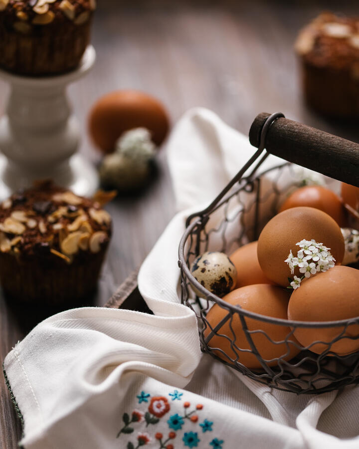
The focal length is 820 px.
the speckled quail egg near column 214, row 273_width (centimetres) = 3
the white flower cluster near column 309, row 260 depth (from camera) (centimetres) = 44
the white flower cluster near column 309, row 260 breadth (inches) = 1
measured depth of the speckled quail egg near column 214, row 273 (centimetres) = 46
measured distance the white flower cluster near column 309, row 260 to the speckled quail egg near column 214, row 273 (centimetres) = 6
